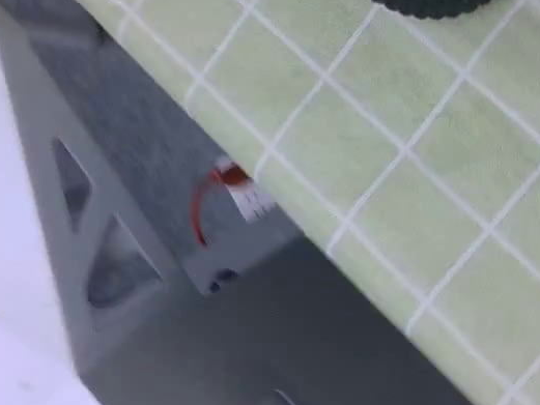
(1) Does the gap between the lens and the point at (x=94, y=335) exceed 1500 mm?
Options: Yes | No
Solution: No
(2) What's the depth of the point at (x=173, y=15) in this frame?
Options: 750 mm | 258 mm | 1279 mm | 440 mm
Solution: 440 mm
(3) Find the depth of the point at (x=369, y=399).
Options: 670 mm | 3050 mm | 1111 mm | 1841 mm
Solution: 670 mm
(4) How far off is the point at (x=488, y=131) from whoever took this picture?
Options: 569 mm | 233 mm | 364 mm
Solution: 364 mm
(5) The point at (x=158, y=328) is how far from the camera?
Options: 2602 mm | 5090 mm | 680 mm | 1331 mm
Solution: 680 mm
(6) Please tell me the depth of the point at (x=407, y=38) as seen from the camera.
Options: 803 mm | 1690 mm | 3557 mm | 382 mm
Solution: 382 mm
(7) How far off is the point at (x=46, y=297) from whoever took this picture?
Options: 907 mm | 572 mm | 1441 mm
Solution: 572 mm
